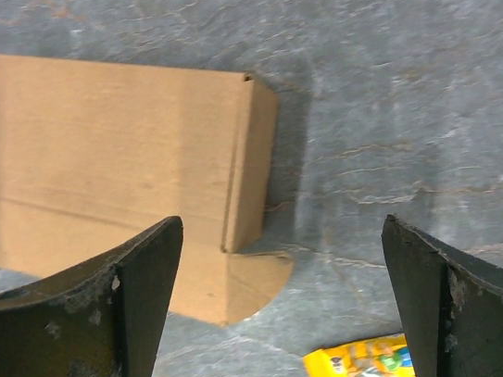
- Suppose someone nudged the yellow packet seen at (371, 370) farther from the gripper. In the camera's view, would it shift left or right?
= right
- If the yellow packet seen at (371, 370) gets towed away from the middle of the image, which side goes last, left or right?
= left
